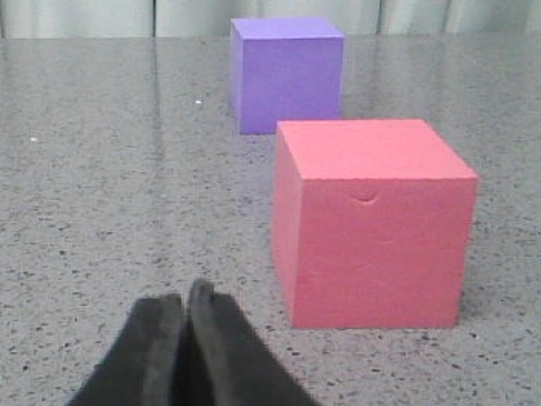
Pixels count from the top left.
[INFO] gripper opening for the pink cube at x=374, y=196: 3 in
